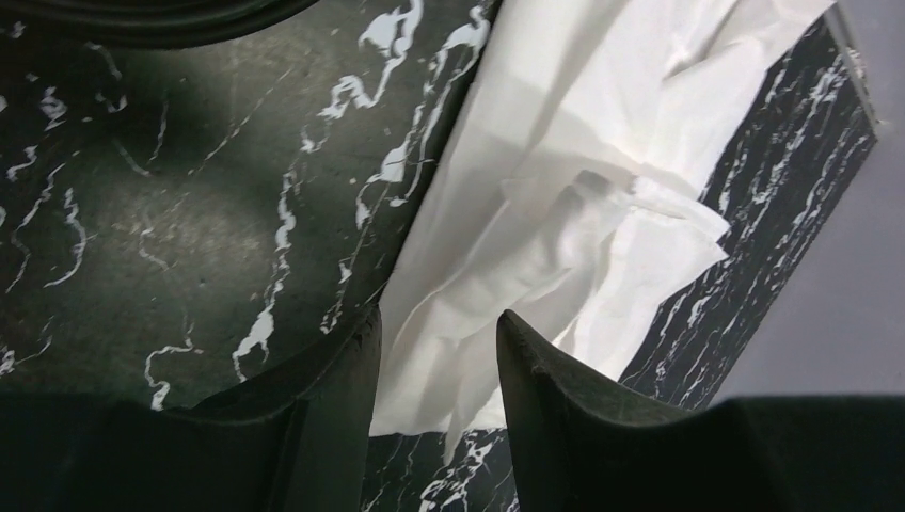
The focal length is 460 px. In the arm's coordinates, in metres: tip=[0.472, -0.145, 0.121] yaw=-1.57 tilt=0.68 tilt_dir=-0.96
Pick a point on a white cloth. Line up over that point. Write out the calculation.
White cloth: pixel (564, 234)
Going straight down, the gripper lands at: (323, 211)
Offset right in the picture ≈ 0.084 m
Offset up in the picture ≈ -0.003 m
Picture right, in the arm's axes = (cos(yaw), sin(yaw)) = (cos(-1.57), sin(-1.57)) = (0.001, -1.000)
Picture up, in the arm's axes = (-sin(yaw), cos(yaw)) = (1.000, 0.001)
Move = offset right × picture right + offset up × picture up = 0.084 × (0.001, -1.000) + (-0.003) × (1.000, 0.001) = (-0.003, -0.084) m
Target = tip + move = (0.472, -0.145) + (-0.003, -0.084) = (0.469, -0.229) m
Distance to move = √((-0.003)² + (-0.084)²) = 0.084 m
Lined up before the move (within 0.02 m)? 0.084 ≥ 0.02, so no
